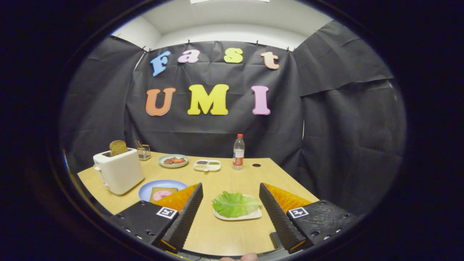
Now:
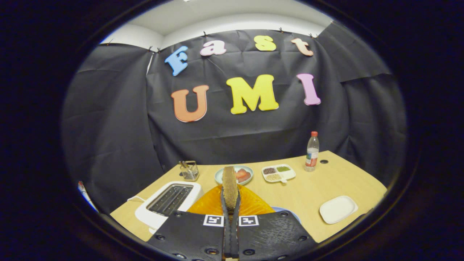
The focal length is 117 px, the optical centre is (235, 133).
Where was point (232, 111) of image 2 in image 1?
[189, 112]
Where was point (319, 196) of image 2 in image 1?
[227, 188]
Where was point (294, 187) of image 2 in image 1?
[212, 177]
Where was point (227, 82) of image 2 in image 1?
[190, 87]
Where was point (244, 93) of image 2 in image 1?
[201, 98]
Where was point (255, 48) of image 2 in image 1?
[223, 60]
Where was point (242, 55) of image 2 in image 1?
[209, 65]
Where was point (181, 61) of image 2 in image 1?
[162, 64]
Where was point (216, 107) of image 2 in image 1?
[177, 107]
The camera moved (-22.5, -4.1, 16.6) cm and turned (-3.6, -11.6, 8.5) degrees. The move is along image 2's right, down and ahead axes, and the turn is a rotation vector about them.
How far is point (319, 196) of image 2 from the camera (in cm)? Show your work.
Same point in image 1: (227, 188)
Lens distortion: too large to triangulate
Depth by eye: about 28.5 cm
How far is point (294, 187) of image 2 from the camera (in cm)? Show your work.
Same point in image 1: (212, 177)
Lens distortion: too large to triangulate
Depth by eye: about 39.9 cm
